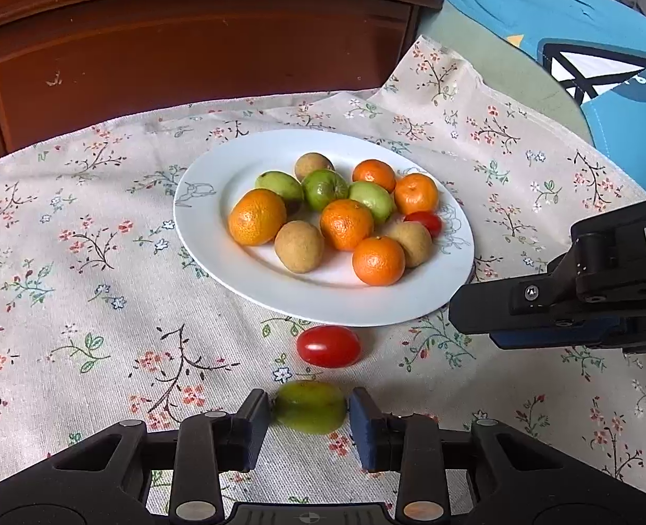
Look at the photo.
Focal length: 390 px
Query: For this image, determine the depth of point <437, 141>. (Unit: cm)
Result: About 39.5 cm
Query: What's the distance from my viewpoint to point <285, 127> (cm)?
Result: About 33.5 cm
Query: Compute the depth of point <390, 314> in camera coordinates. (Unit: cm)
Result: About 20.0 cm
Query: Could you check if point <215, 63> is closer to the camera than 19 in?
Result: Yes
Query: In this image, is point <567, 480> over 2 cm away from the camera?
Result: Yes
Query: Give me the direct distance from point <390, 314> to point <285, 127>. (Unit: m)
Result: About 0.212 m
